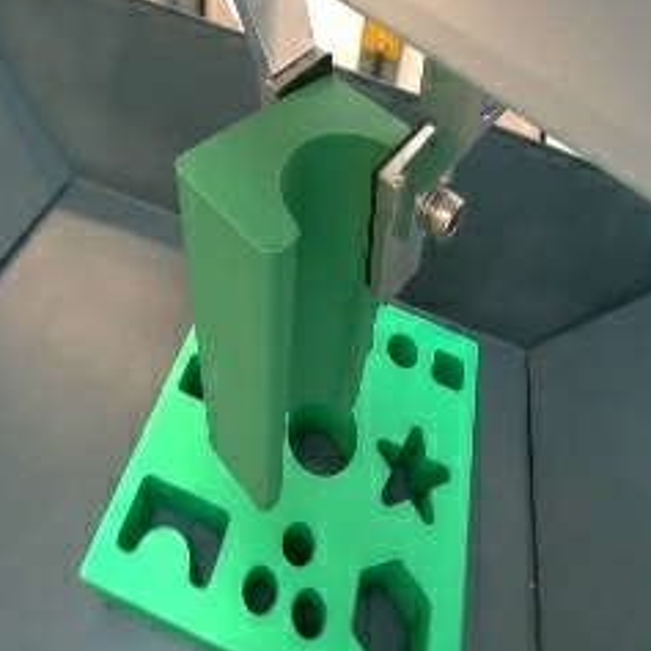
the surface at (482, 558) depth value (mm)	342
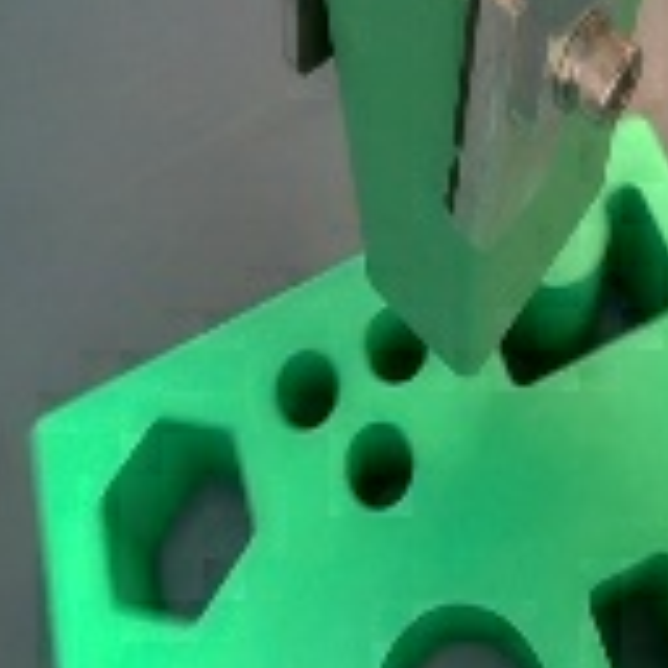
the surface at (310, 253) depth value (mm)	346
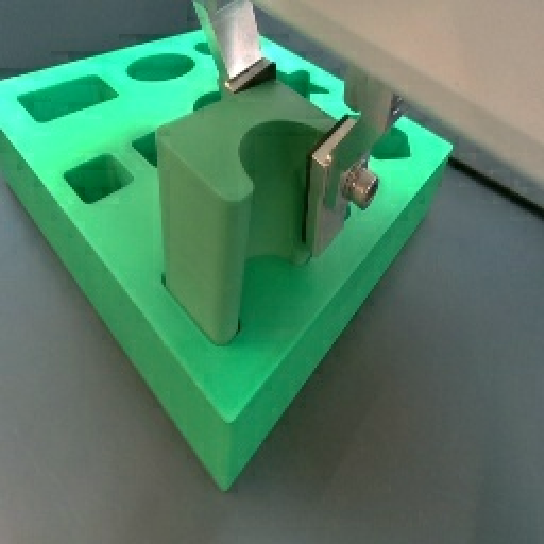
the surface at (474, 217) depth value (mm)	290
